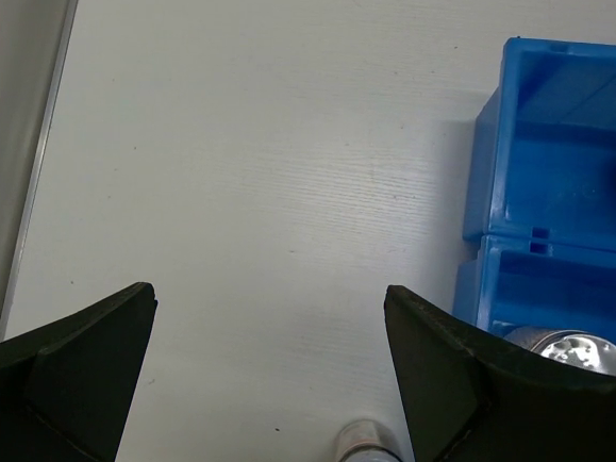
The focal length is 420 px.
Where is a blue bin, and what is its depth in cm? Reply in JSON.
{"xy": [551, 152], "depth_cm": 40.3}
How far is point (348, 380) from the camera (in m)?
0.41
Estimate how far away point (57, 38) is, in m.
0.51
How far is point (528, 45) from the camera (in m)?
0.31
